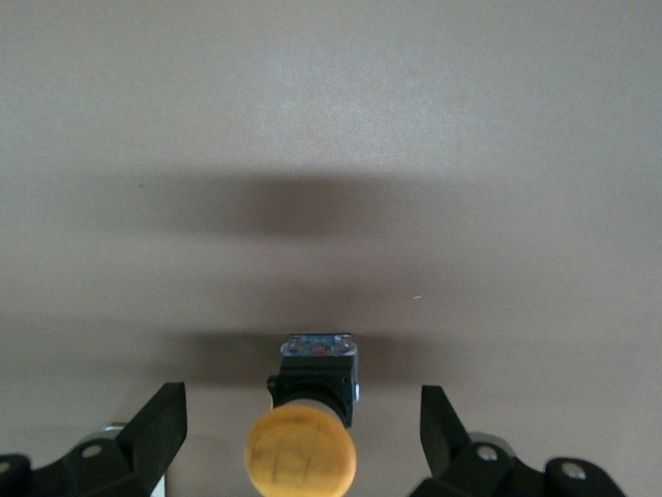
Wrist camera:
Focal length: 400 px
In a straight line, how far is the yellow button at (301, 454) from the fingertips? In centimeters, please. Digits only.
3.4
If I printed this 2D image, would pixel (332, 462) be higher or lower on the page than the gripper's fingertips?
lower
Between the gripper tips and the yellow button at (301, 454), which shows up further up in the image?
the gripper tips
